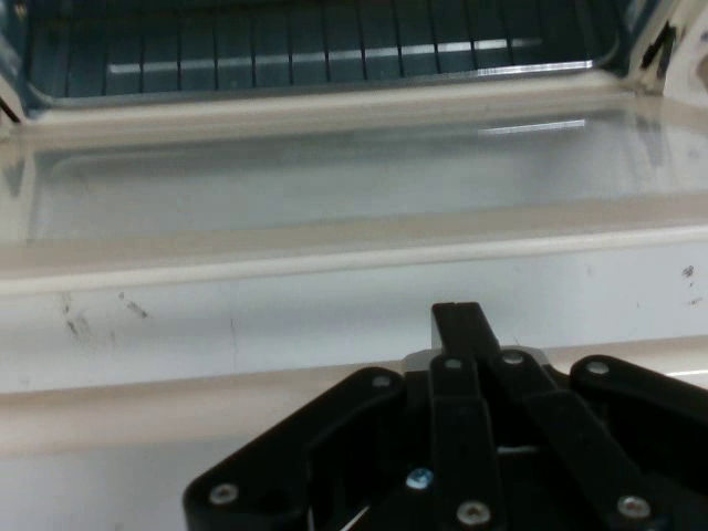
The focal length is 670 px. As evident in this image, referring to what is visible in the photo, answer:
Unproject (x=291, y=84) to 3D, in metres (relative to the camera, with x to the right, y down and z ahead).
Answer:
(-0.045, -0.128, 0.478)

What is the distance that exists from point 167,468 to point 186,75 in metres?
0.267

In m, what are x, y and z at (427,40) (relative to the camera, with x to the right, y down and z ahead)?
(0.052, -0.162, 0.485)

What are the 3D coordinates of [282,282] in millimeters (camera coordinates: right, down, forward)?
(-47, 12, 435)

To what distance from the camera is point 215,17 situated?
482 millimetres

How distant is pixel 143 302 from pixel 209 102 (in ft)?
0.481

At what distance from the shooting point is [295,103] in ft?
1.532

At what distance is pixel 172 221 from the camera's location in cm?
45.1

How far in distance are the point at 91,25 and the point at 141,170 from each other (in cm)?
10.8

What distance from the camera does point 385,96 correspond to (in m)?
0.468

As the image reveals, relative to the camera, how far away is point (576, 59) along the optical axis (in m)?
0.477

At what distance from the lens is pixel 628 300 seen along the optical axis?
0.426 meters

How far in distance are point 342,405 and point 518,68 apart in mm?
404

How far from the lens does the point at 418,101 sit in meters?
0.469

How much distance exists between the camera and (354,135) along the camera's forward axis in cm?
46.6

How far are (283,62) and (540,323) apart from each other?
254 mm

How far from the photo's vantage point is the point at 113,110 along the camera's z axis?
0.461m
